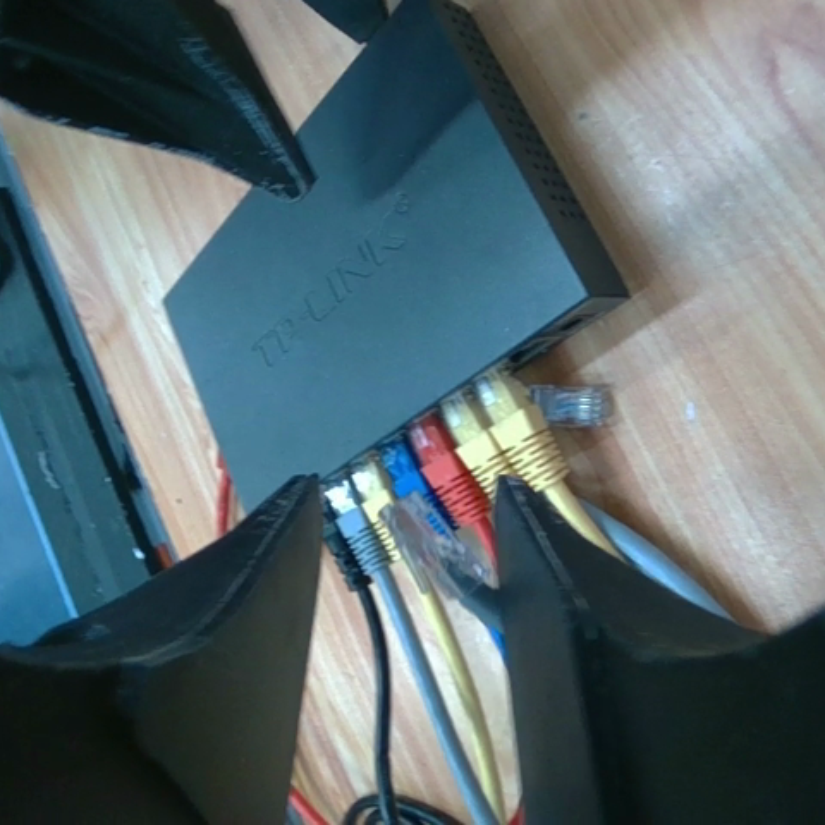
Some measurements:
> Would a 6 centimetres advance along the gripper axis move the fingertips beyond the level of the yellow plug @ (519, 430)? Answer in JSON.
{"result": true}
> From the yellow plug, is the gripper toward the left or right edge of the image? Answer in JSON.
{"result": "left"}
> Where is the black box @ (377, 287) relative to the yellow plug in the image, left or right? Answer in JSON.
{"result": "left"}
> What vertical direction in the picture is the black box @ (377, 287) from the yellow plug, up or down? Answer in JSON.
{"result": "up"}
